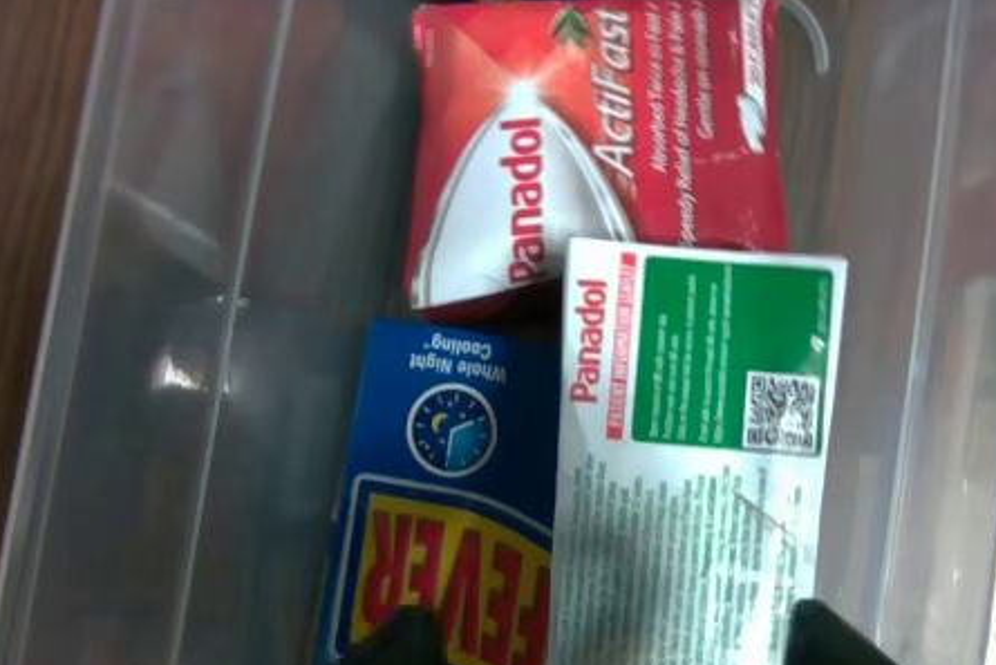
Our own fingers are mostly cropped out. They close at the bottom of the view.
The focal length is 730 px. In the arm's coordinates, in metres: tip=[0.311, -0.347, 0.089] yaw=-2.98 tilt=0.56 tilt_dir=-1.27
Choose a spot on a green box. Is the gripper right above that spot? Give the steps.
Green box: at (692, 493)
Where the gripper would land: (605, 596)
Offset right in the image ≈ 0.015 m
Offset up in the image ≈ 0.018 m
Image right, in the arm's axes = (cos(yaw), sin(yaw)) = (cos(-2.98), sin(-2.98)) = (-0.987, -0.161)
Image up, in the arm's axes = (-sin(yaw), cos(yaw)) = (0.161, -0.987)
Move = offset right · image right + offset up · image up = 0.015 · (-0.987, -0.161) + 0.018 · (0.161, -0.987) = (-0.012, -0.020) m
Goal = tip + move = (0.311, -0.347) + (-0.012, -0.020) = (0.299, -0.367) m
Length of the move = √((-0.012)² + (-0.020)²) = 0.023 m
Lined up (within 0.02 m)? 0.023 ≥ 0.02, so no
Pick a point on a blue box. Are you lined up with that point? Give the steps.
Blue box: at (424, 536)
Where the gripper would land: (605, 596)
Offset right in the image ≈ -0.043 m
Offset up in the image ≈ 0.006 m
Image right, in the arm's axes = (cos(yaw), sin(yaw)) = (cos(-2.98), sin(-2.98)) = (-0.987, -0.161)
Image up, in the arm's axes = (-sin(yaw), cos(yaw)) = (0.161, -0.987)
Move = offset right · image right + offset up · image up = -0.043 · (-0.987, -0.161) + 0.006 · (0.161, -0.987) = (0.043, 0.001) m
Goal = tip + move = (0.311, -0.347) + (0.043, 0.001) = (0.354, -0.346) m
Length of the move = √(0.043² + 0.001²) = 0.043 m
Lined up (within 0.02 m)? 0.043 ≥ 0.02, so no
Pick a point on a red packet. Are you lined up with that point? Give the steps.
Red packet: at (571, 160)
Where the gripper would land: (605, 596)
Offset right in the image ≈ -0.009 m
Offset up in the image ≈ 0.086 m
Image right, in the arm's axes = (cos(yaw), sin(yaw)) = (cos(-2.98), sin(-2.98)) = (-0.987, -0.161)
Image up, in the arm's axes = (-sin(yaw), cos(yaw)) = (0.161, -0.987)
Move = offset right · image right + offset up · image up = -0.009 · (-0.987, -0.161) + 0.086 · (0.161, -0.987) = (0.023, -0.083) m
Goal = tip + move = (0.311, -0.347) + (0.023, -0.083) = (0.334, -0.430) m
Length of the move = √(0.023² + (-0.083)²) = 0.086 m
Lined up (within 0.02 m)? 0.086 ≥ 0.02, so no
